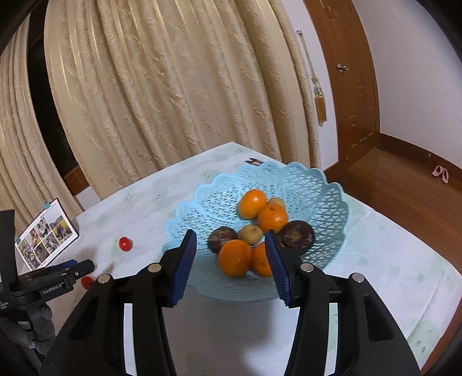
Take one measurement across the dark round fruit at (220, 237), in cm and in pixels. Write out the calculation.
Real span ≈ 3.8 cm
Endpoints: (208, 247), (232, 229)
Span in pixels = √((232 - 208)² + (247 - 229)²) = 30 px
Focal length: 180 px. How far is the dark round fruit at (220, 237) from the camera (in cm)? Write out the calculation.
Distance from the camera = focal length × real span / span in pixels = 180 × 3.8 / 30 = 22.8 cm
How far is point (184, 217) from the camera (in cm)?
24.0
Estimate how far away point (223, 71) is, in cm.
63.8
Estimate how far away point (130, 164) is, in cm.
62.5
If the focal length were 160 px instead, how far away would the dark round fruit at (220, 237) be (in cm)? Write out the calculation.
Distance from the camera = focal length × real span / span in pixels = 160 × 3.8 / 30 = 20.3 cm
